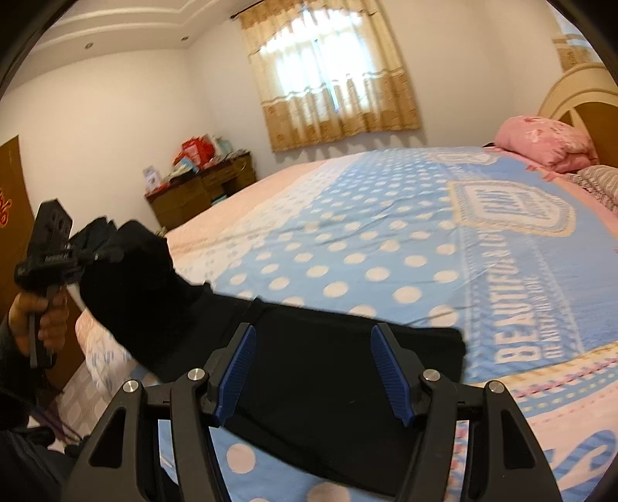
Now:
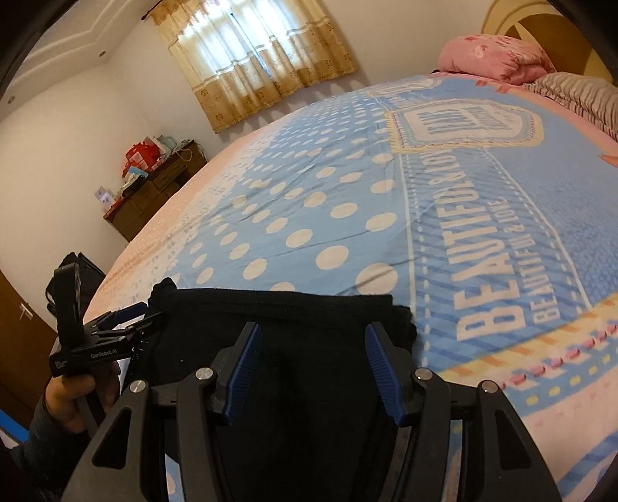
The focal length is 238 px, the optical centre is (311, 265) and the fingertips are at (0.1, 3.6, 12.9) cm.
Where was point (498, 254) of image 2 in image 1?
[526, 312]
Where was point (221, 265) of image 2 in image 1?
[298, 278]
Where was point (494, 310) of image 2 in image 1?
[521, 347]
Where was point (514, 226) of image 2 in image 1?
[540, 296]
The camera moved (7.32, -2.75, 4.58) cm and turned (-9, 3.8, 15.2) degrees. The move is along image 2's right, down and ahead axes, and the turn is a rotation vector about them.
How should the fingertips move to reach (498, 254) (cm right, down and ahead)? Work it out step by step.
In image 1: (526, 312)
Lens distortion: noticeable, but triangulation still works here
With the camera's turn undone = (526, 312) rotated by (9, -3.8, -15.2) degrees = (499, 220)
Parallax in y = 220 - 254 = -34 px
Pixels from centre = 220 - 265 = -45 px
Depth = (focal length · move down - pixels from centre · move ahead) / parallax = (238 · (-2.75) - (-45) · 4.58) / (-34) = (-654.5 - (-206.1)) / (-34) = -448.4 / (-34) = 13.2 cm
Right of the camera ≈ 13.5 cm
Down from the camera ≈ -0.8 cm
From the fingertips = (right, down, depth) - fingertips = (13.5, -0.8, 13.2) - (0.1, 3.6, 12.9) = (13.4, -4.4, 0.3) cm
If I closed now, would that point be between the fingertips? no
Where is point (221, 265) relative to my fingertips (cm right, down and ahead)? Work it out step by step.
In image 1: (298, 278)
Lens distortion: too large to triangulate
Estimated depth ≈ 29.4 cm
Right of the camera ≈ -11.7 cm
Down from the camera ≈ 0.0 cm
From the fingertips = (right, down, depth) - fingertips = (-11.7, 0.0, 29.4) - (0.1, 3.6, 12.9) = (-11.8, -3.6, 16.5) cm
If I closed now, would that point be between the fingertips? no
